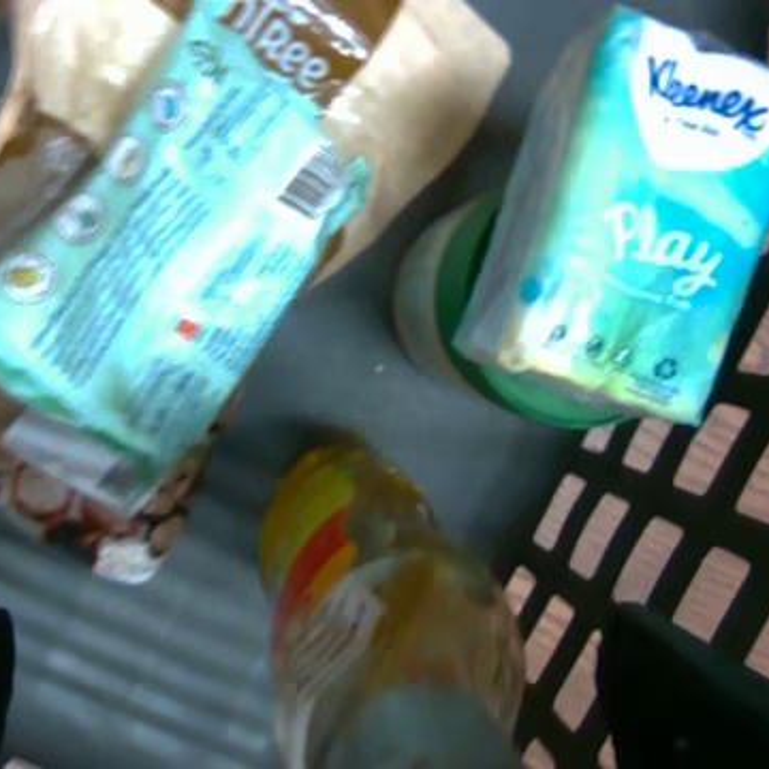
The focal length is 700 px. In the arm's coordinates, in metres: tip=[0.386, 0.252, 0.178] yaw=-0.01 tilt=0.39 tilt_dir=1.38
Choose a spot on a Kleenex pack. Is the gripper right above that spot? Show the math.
Kleenex pack: at (669, 127)
Going straight down, the gripper lands at: (264, 447)
Offset right in the image ≈ 0.076 m
Offset up in the image ≈ 0.083 m
Image right, in the arm's axes = (cos(yaw), sin(yaw)) = (cos(-0.01), sin(-0.01)) = (1.000, -0.010)
Image up, in the arm's axes = (-sin(yaw), cos(yaw)) = (0.010, 1.000)
Move = offset right × image right + offset up × image up = 0.076 × (1.000, -0.010) + 0.083 × (0.010, 1.000) = (0.077, 0.082) m
New position = tip + move = (0.386, 0.252) + (0.077, 0.082) = (0.463, 0.334) m
Distance to move = √(0.077² + 0.082²) = 0.112 m
Lined up (within 0.02 m)? 0.112 ≥ 0.02, so no
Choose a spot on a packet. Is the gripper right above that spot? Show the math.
Packet: at (114, 323)
Going straight down, the gripper lands at: (264, 447)
Offset right in the image ≈ -0.041 m
Offset up in the image ≈ 0.044 m
Image right, in the arm's axes = (cos(yaw), sin(yaw)) = (cos(-0.01), sin(-0.01)) = (1.000, -0.010)
Image up, in the arm's axes = (-sin(yaw), cos(yaw)) = (0.010, 1.000)
Move = offset right × image right + offset up × image up = -0.041 × (1.000, -0.010) + 0.044 × (0.010, 1.000) = (-0.041, 0.044) m
New position = tip + move = (0.386, 0.252) + (-0.041, 0.044) = (0.345, 0.296) m
Distance to move = √((-0.041)² + 0.044²) = 0.060 m
Lined up (within 0.02 m)? 0.060 ≥ 0.02, so no
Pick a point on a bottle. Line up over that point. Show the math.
Bottle: at (398, 654)
Going straight down, the gripper lands at: (264, 447)
Offset right in the image ≈ 0.019 m
Offset up in the image ≈ -0.013 m
Image right, in the arm's axes = (cos(yaw), sin(yaw)) = (cos(-0.01), sin(-0.01)) = (1.000, -0.010)
Image up, in the arm's axes = (-sin(yaw), cos(yaw)) = (0.010, 1.000)
Move = offset right × image right + offset up × image up = 0.019 × (1.000, -0.010) + (-0.013) × (0.010, 1.000) = (0.019, -0.013) m
New position = tip + move = (0.386, 0.252) + (0.019, -0.013) = (0.405, 0.239) m
Distance to move = √(0.019² + (-0.013)²) = 0.023 m
Lined up before the move (within 0.02 m)? 0.023 ≥ 0.02, so no
